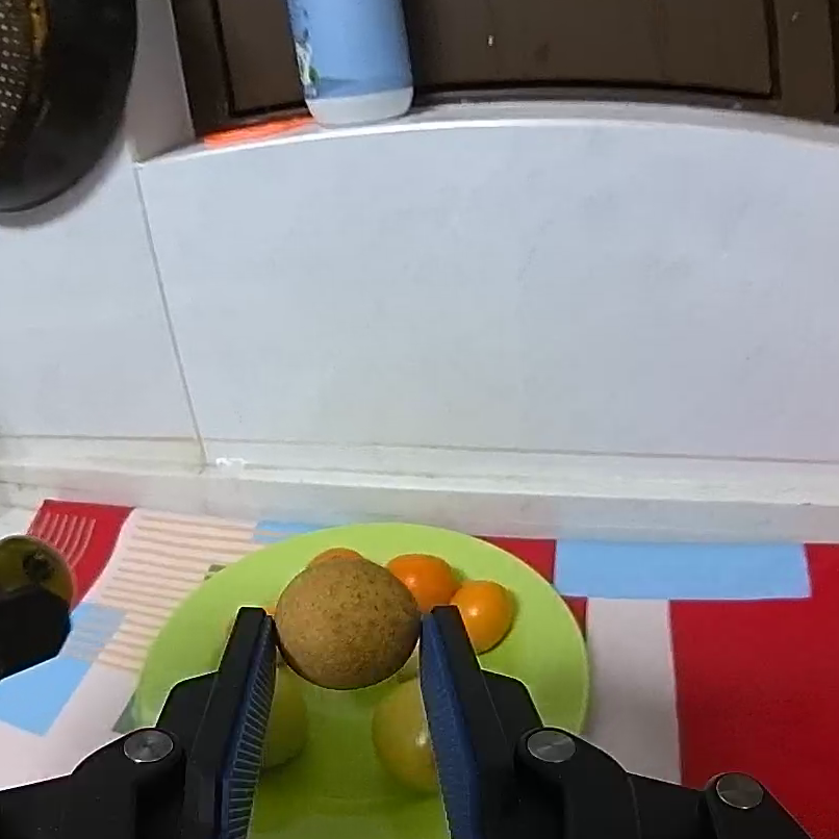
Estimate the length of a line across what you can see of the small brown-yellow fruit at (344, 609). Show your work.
True size ≈ 2.5 cm
Edge pixels: (332, 559), (364, 686)
Size in the image = √((364 − 332)² + (686 − 559)²) = 131 px
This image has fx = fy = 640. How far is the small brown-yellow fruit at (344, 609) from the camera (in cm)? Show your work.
Distance = focal length × true size / size in the image = 640 × 2.5 / 131 = 12.2 cm
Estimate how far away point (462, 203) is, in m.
0.302
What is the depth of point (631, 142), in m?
0.260
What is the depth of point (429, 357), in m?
0.354
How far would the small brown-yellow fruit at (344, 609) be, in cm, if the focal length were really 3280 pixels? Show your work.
Distance = focal length × true size / size in the image = 3280 × 2.5 / 131 = 62.6 cm
